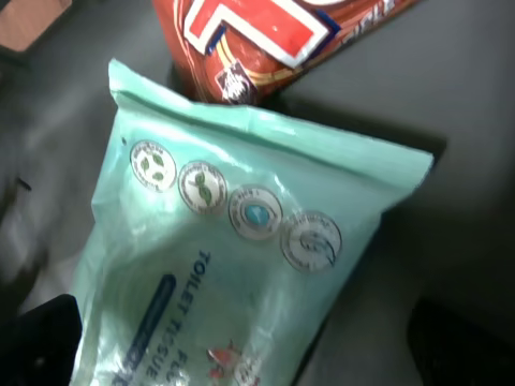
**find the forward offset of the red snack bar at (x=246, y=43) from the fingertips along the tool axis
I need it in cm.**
Approx. 2 centimeters.

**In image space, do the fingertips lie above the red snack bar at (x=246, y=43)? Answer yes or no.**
No.

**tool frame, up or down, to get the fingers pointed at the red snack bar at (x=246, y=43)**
You'd move up.

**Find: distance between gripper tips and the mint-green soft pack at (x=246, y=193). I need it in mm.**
I estimate 36 millimeters.

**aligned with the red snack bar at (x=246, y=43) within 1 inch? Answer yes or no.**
No.

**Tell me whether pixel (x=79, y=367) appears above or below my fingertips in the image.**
Pixel (x=79, y=367) appears below the fingertips in the image.

